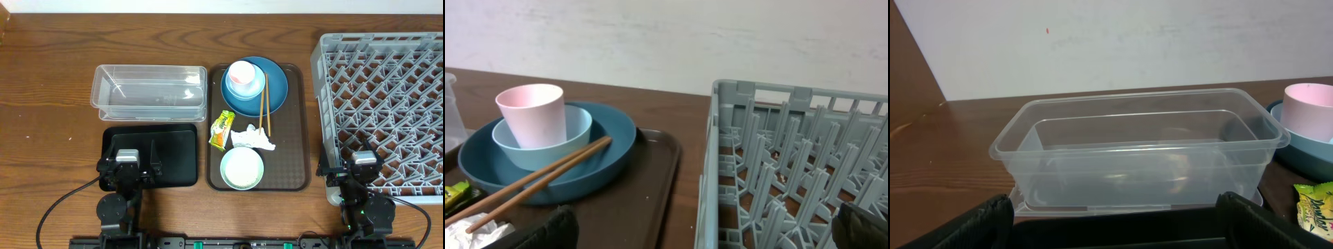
1. Lateral offset, tool tip to the light blue bowl seen at 577,125 (meters)? A rough figure will do. Use signs: + is right.
-0.18
2. How far in the gripper's pointing direction does the light blue bowl seen at 577,125 lie beyond the fingertips (meters)? A rough figure will do.
0.28
